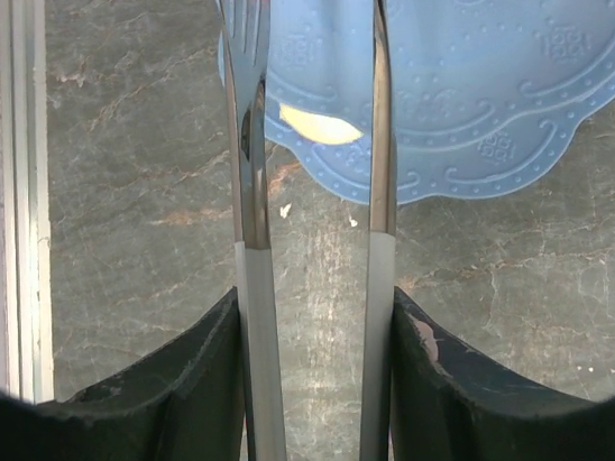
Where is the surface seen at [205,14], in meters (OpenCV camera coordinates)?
(-0.069, -0.147, 0.332)

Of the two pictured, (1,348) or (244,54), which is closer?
(244,54)

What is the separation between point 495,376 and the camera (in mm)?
81

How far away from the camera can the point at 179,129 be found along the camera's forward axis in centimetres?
34.5

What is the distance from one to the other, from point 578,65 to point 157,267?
292mm

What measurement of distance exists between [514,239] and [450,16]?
16.7 centimetres

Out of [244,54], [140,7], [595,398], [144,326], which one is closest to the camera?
[244,54]

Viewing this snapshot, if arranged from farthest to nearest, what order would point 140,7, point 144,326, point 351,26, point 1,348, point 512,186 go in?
point 1,348
point 144,326
point 140,7
point 512,186
point 351,26

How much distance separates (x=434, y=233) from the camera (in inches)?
12.61

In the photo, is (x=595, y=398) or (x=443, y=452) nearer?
(x=443, y=452)

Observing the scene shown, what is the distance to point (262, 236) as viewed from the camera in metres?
0.120

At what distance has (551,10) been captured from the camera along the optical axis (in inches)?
7.62

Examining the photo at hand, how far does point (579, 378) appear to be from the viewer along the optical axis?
313 millimetres

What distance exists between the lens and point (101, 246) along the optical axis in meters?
0.367

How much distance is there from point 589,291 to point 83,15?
1.292 ft

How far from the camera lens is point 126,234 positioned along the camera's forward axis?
36.2 centimetres

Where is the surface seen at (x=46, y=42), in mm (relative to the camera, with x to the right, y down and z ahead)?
(-189, -136, 357)

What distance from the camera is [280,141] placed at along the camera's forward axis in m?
0.312

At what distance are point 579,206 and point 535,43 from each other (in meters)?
0.145

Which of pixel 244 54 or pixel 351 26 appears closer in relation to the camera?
pixel 244 54

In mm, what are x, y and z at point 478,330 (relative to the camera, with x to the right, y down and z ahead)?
(115, 67, 322)

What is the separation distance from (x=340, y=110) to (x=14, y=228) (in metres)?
0.317

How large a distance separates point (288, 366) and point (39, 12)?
312 millimetres
